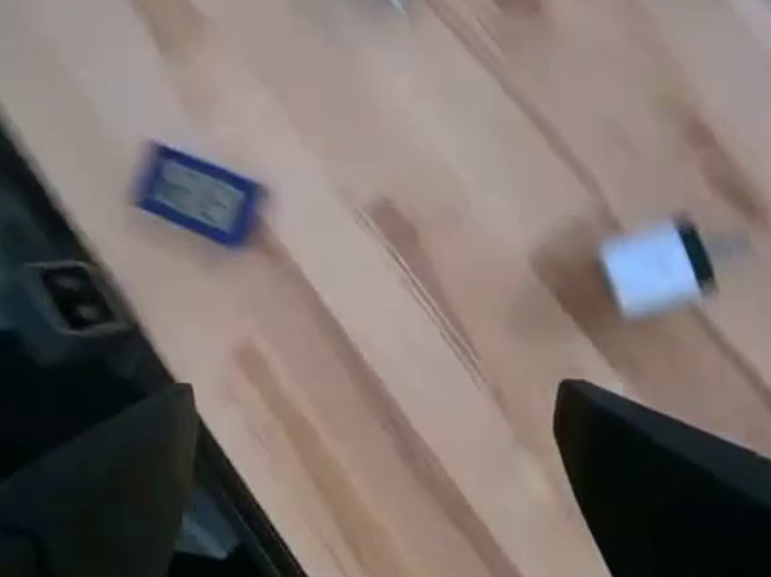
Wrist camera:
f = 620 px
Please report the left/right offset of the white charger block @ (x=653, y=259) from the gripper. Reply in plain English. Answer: Roughly 11.1 centimeters to the right.
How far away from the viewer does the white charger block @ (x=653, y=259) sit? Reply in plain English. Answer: Roughly 23.2 centimeters from the viewpoint.
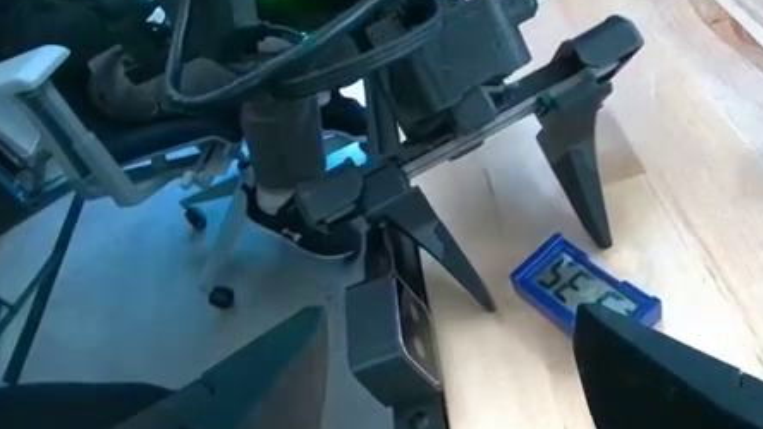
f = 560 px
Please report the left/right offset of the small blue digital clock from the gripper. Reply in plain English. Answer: Roughly 6.1 centimeters to the right.
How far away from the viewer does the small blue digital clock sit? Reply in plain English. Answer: Roughly 26.7 centimeters from the viewpoint.
